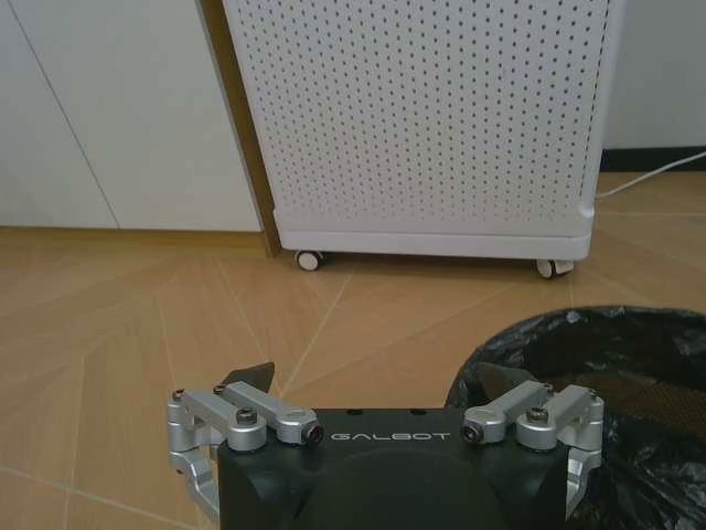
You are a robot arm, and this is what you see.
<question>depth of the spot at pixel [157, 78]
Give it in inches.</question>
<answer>30.8 inches</answer>
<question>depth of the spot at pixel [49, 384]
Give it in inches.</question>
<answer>28.3 inches</answer>
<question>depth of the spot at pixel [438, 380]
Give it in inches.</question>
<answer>24.1 inches</answer>
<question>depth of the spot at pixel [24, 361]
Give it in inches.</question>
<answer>30.8 inches</answer>
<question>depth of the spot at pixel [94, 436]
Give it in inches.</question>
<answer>24.0 inches</answer>
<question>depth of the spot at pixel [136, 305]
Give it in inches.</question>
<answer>34.8 inches</answer>
